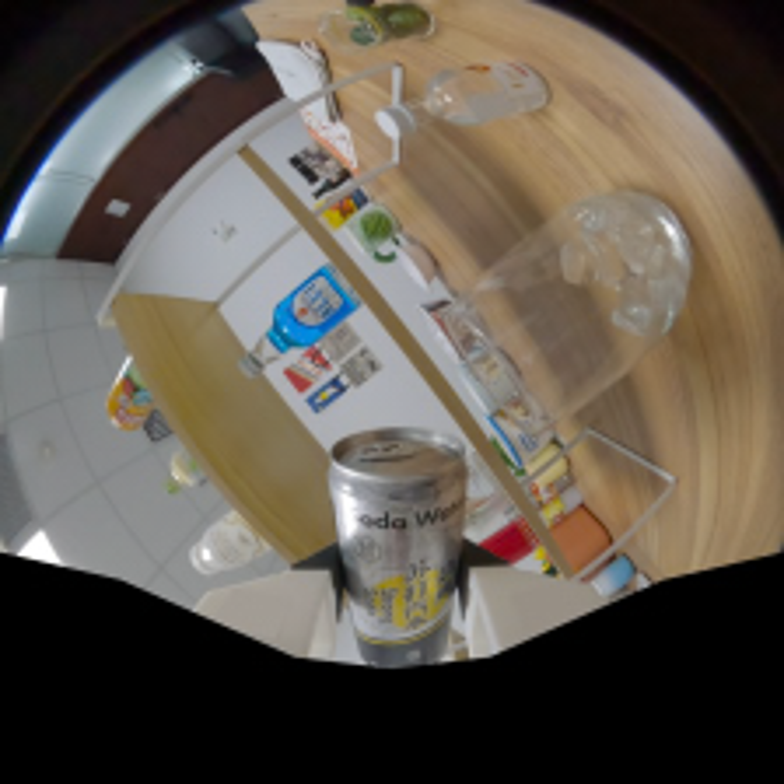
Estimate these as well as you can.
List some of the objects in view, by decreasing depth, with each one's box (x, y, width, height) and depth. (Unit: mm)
1. brown box: [550, 508, 62, 66], 593 mm
2. red box: [480, 518, 59, 46], 233 mm
3. clear plastic bottle: [189, 511, 81, 63], 224 mm
4. blue bottle: [238, 266, 122, 112], 185 mm
5. clear plastic bottle: [448, 192, 245, 246], 79 mm

